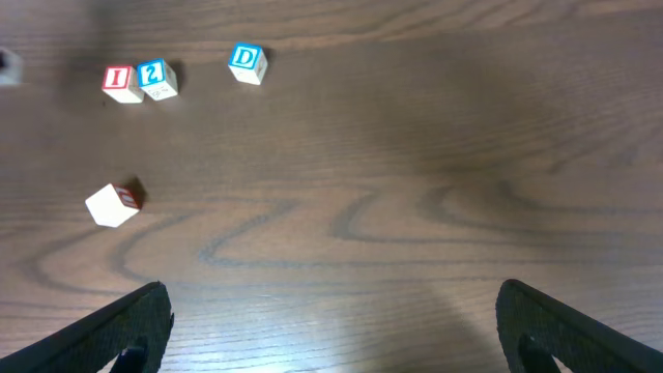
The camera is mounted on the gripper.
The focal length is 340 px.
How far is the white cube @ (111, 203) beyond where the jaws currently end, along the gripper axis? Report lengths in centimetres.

22.4

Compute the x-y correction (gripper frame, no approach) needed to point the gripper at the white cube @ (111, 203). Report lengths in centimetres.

left: 22.0 and down: 8.6

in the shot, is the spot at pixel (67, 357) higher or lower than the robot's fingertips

lower

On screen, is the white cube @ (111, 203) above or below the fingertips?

above

